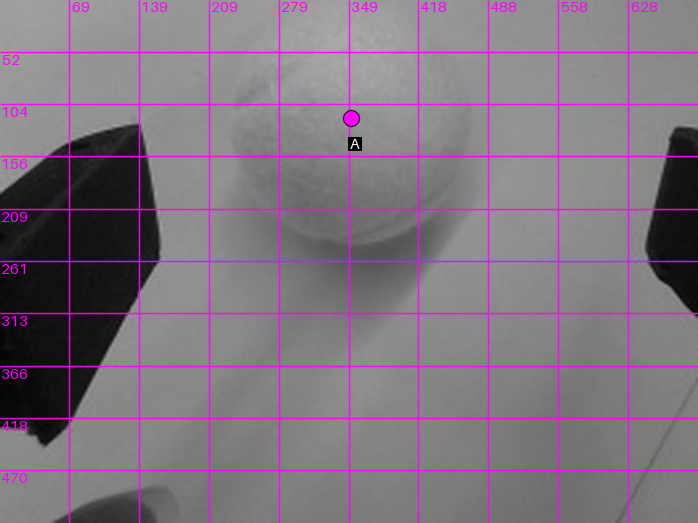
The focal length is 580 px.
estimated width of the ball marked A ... 2.3 in.
